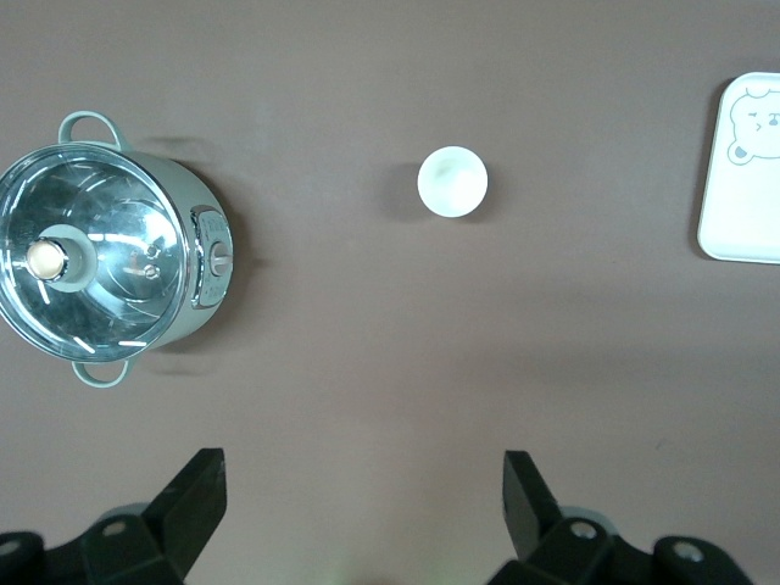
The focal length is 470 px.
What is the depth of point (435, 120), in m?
0.595
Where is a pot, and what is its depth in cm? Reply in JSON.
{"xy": [117, 243], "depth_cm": 58.6}
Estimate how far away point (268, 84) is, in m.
0.602
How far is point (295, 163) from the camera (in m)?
0.615
